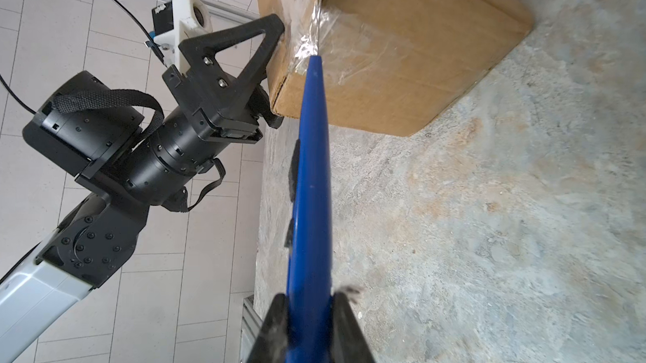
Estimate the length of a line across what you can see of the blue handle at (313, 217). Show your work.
Physical size ~ 1.2 cm
Opposite edges: (293, 217), (331, 217)
Size in pixels = 331 - 293 = 38 px
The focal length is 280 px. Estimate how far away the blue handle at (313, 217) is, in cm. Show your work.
Depth = focal length * physical size / size in pixels = 280 * 1.2 / 38 = 8.8 cm
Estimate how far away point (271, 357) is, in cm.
6.0
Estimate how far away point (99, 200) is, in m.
0.256
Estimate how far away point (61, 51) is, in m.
0.636
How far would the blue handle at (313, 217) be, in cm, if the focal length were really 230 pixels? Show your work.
Depth = focal length * physical size / size in pixels = 230 * 1.2 / 38 = 7.3 cm
